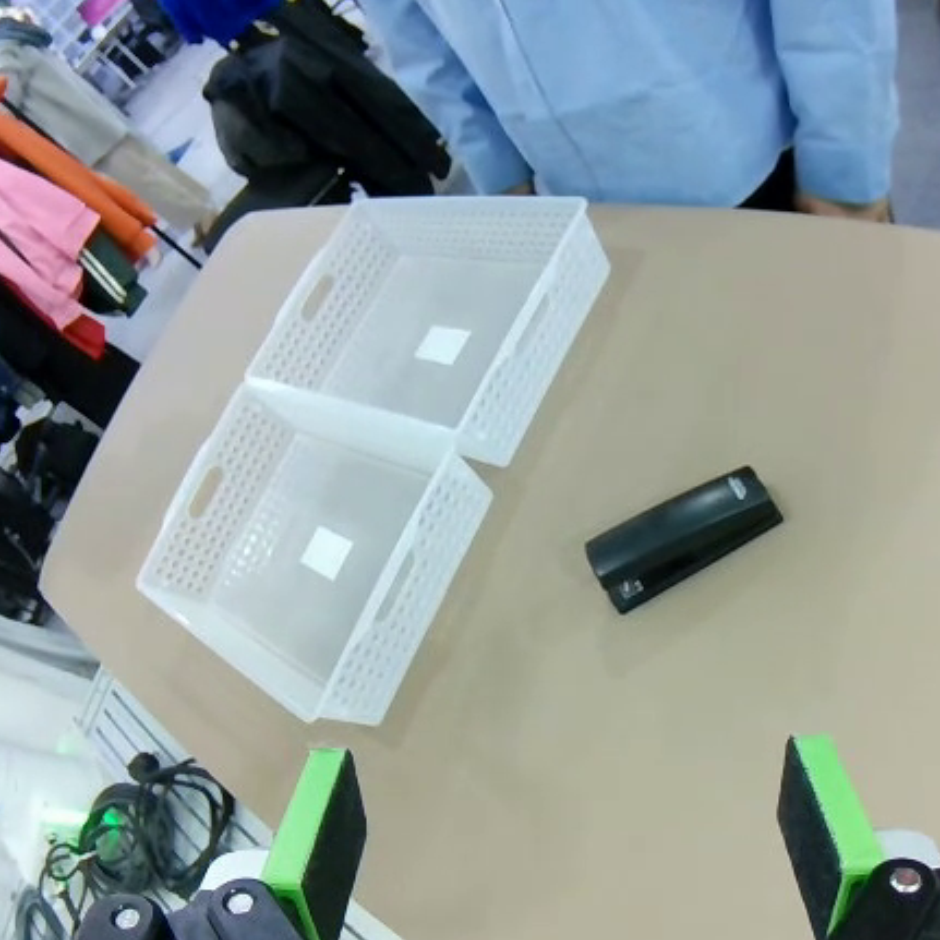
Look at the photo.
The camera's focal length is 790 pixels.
In real life, the stapler is about 4.4 inches long.
When the baskets and the stapler are compared by distance to the camera, the closer is the stapler.
